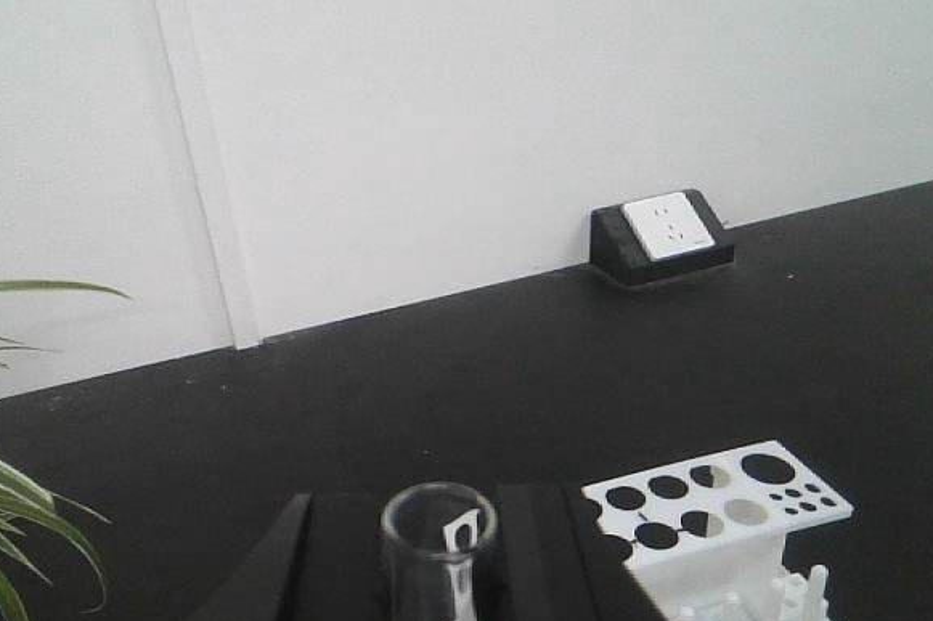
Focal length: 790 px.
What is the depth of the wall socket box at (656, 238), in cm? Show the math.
True size ≈ 15.6 cm
Edge pixels: (590, 253), (720, 224)
Size in pixels = √((720 − 590)² + (253 − 224)²) = 133 px
Depth = focal length × true size ÷ size in pixels = 790 × 15.6 ÷ 133 = 92.7 cm
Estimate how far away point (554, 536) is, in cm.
10.7
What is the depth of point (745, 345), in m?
0.787
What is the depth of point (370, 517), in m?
0.113
